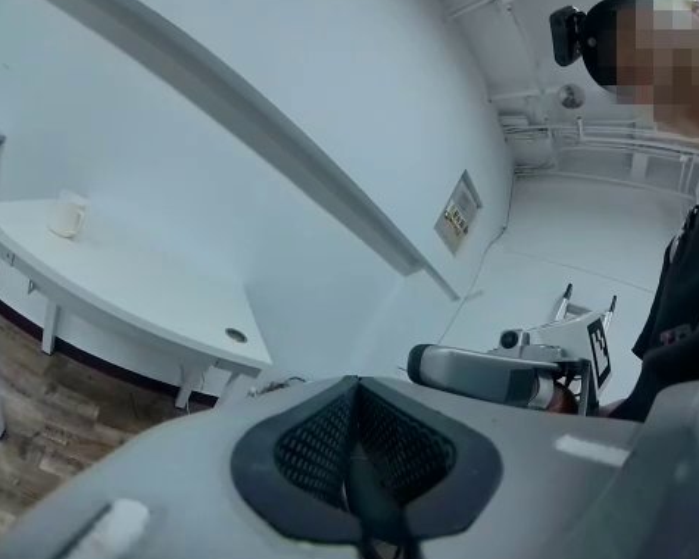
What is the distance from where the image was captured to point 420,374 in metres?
0.12

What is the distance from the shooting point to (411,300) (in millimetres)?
1599

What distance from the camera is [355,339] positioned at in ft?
4.91

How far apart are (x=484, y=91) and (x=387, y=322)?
6.637ft

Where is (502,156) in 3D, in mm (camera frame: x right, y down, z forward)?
(1419, -1133, 1655)

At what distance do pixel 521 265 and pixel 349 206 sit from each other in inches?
62.80

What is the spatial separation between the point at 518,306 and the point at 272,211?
1885mm

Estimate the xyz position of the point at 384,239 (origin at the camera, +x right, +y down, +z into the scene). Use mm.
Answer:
(221, -253, 1369)

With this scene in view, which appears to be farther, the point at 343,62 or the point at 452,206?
the point at 452,206

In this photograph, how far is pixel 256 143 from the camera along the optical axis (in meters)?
0.84

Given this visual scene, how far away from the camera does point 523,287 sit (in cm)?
157.5

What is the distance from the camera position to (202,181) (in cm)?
77.9

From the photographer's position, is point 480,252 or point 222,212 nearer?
point 222,212

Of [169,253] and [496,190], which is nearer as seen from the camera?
[169,253]

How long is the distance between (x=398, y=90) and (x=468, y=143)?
0.74m

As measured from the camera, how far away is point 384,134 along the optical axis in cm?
98.6

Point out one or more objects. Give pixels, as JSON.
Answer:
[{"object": "cup", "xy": [69, 215]}]

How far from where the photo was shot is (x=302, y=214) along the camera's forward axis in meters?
1.05
